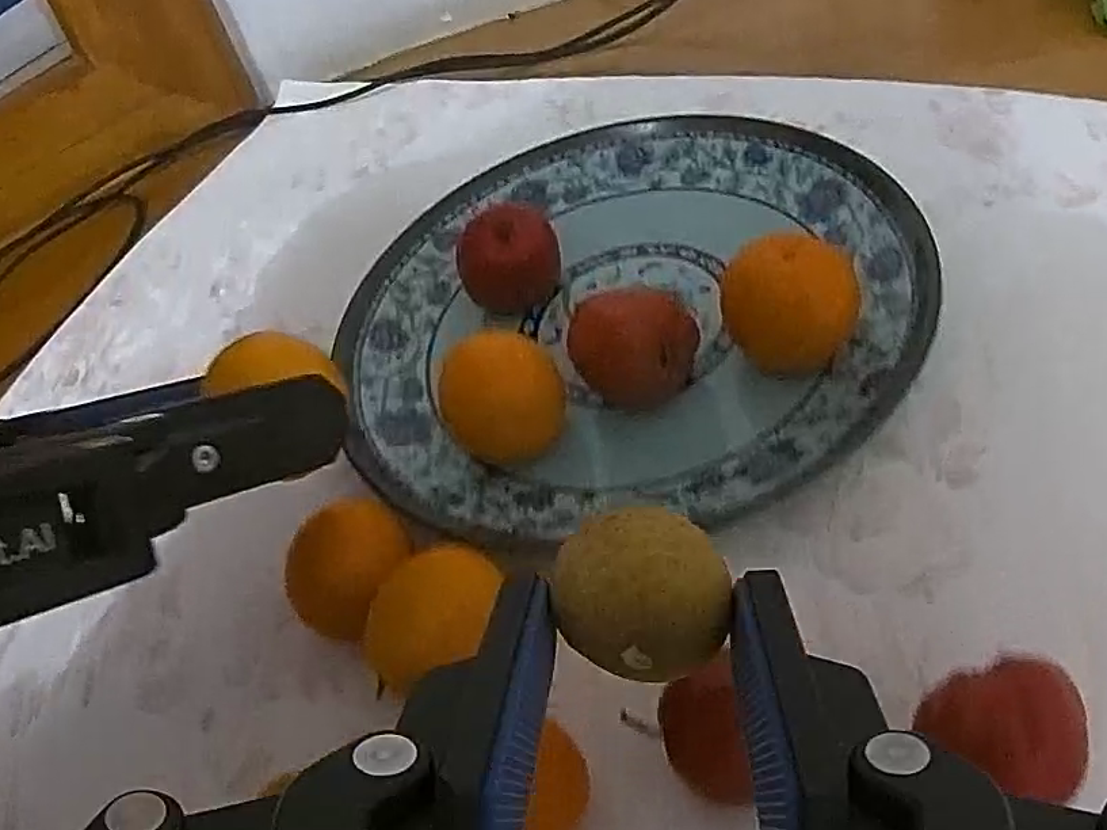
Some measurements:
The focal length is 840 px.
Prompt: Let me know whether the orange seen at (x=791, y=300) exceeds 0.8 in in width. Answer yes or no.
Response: yes

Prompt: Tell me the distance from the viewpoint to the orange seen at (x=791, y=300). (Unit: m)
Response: It's about 0.20 m away.

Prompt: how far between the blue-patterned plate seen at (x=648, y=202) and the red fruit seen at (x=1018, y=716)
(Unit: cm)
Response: About 21 cm.

